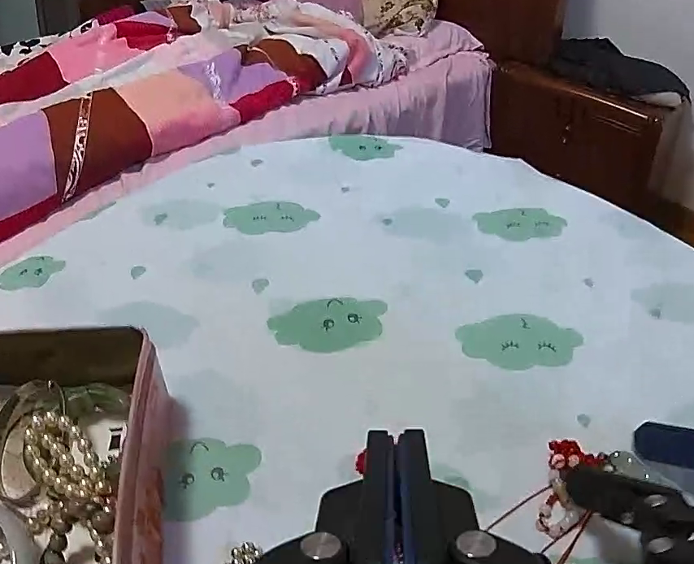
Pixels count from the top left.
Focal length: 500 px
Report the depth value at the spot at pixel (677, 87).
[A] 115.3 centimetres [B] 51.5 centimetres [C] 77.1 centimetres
A
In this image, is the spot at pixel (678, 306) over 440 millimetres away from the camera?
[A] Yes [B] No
B
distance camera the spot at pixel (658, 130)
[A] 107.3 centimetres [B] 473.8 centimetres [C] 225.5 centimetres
A
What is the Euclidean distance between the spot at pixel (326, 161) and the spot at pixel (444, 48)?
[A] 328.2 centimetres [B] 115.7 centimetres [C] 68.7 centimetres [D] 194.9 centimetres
B
